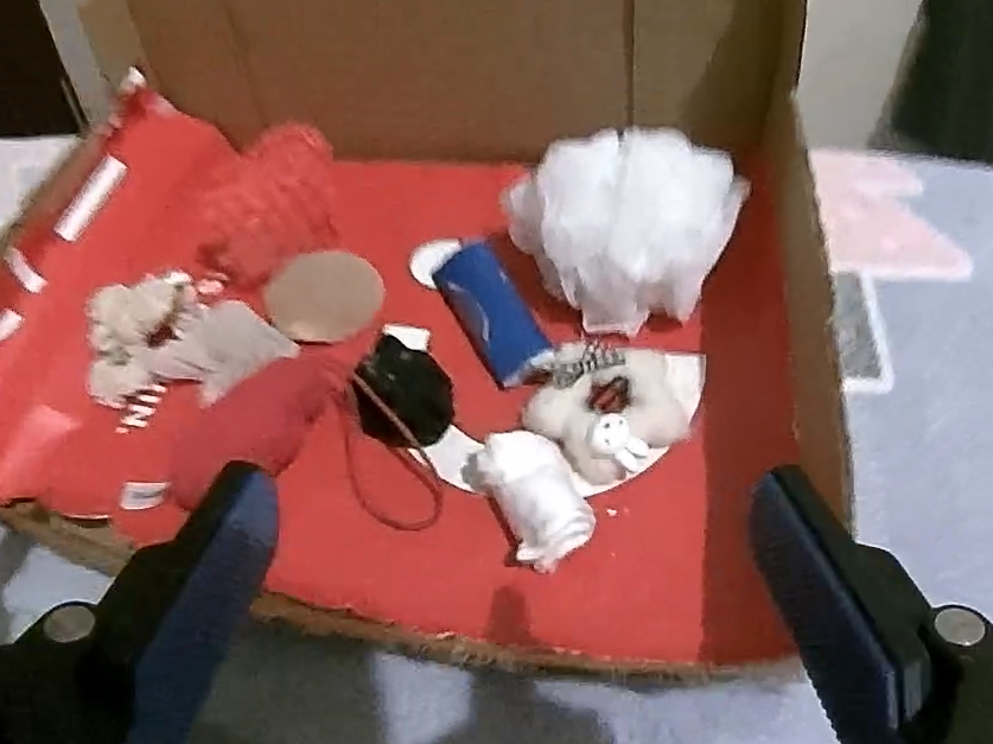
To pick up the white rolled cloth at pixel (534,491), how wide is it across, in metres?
0.030 m

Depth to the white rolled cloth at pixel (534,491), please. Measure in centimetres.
23.8 cm

